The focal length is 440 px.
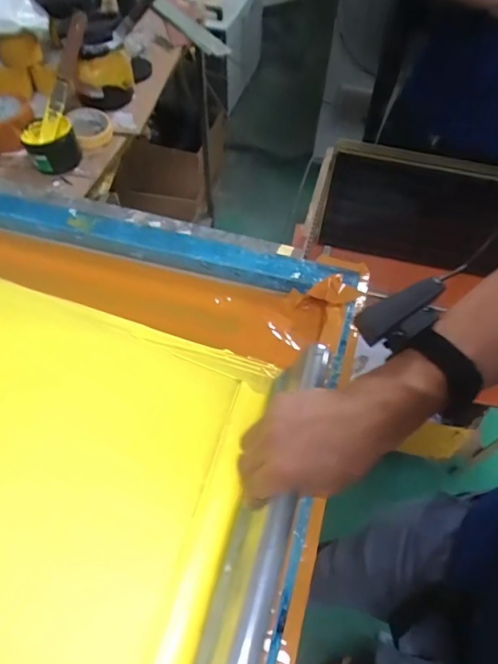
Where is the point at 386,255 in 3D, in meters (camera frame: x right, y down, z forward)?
(0.360, -0.199, 1.167)

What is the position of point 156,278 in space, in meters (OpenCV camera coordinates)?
(-0.129, -0.074, 0.627)

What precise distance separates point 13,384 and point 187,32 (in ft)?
3.100

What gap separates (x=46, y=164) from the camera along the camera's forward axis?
0.786 m

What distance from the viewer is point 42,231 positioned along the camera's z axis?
65.0cm

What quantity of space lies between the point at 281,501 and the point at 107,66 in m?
0.854

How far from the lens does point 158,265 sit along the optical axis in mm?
643

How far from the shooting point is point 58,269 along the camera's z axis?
24.47 inches

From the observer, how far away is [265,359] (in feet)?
1.832

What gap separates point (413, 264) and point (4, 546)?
106.2 cm

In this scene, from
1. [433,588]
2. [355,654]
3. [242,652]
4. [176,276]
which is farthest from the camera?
[355,654]

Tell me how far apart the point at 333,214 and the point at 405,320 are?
829 millimetres

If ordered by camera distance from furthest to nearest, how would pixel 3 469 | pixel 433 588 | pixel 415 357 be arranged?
pixel 3 469
pixel 433 588
pixel 415 357

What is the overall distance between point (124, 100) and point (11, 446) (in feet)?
2.386

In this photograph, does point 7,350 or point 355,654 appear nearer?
point 7,350

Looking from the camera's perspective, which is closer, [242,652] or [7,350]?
[242,652]

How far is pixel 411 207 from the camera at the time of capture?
3.467 feet

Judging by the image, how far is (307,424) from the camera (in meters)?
0.324

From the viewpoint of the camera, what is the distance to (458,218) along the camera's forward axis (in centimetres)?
109.7

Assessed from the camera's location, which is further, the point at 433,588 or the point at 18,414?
the point at 18,414

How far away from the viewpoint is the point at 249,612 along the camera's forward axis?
29.7 centimetres

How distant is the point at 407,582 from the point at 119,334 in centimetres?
46.4

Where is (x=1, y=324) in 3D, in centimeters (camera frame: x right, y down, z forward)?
(-32.4, -0.9, 58.2)
